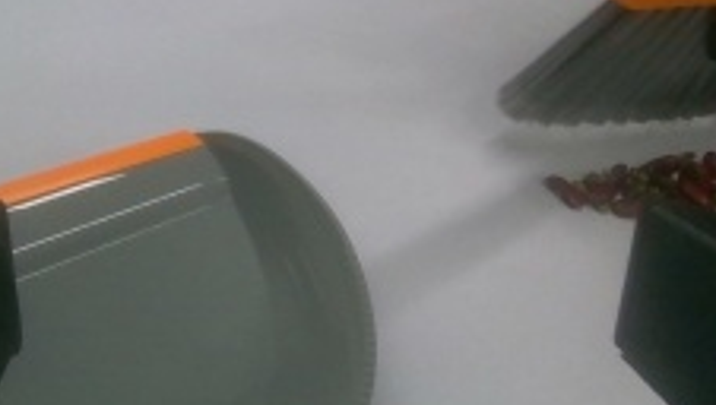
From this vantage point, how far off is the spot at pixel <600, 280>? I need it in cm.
25.0 cm

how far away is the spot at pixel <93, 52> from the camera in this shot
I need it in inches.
11.2 in

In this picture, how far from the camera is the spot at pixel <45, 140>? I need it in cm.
23.7 cm

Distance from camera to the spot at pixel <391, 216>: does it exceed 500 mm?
No

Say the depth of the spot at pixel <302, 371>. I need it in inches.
7.4 in

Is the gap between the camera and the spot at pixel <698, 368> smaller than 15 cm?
Yes

